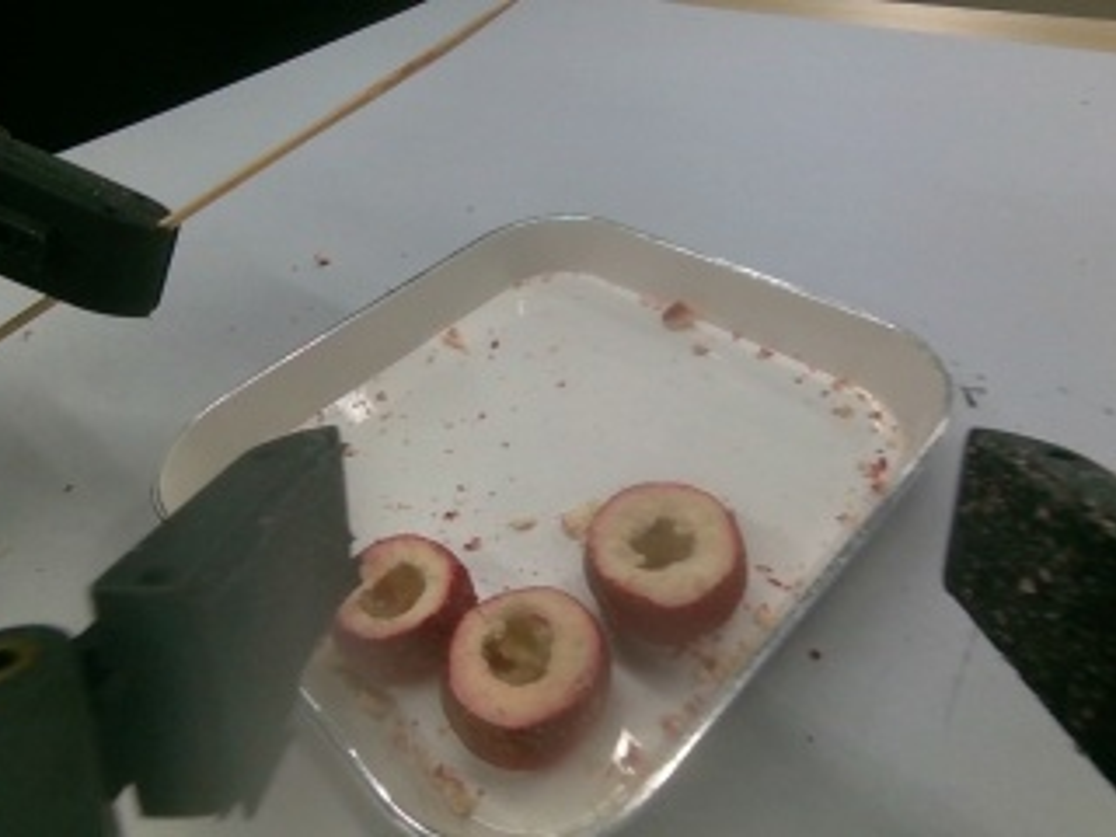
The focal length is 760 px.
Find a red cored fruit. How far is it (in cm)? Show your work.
Location: (524, 692)
Opposite edges: (526, 591), (526, 768)
Apparent size = 768 - 591 = 177 px
Actual size ≈ 3.0 cm
Depth = focal length * actual size / apparent size = 760 * 3.0 / 177 = 12.9 cm
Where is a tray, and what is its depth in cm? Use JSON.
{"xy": [521, 388], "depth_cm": 20.8}
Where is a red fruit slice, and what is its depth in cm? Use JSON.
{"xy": [413, 601], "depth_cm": 15.1}
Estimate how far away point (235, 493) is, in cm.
7.9
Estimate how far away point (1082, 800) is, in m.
0.119
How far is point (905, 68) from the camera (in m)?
0.328
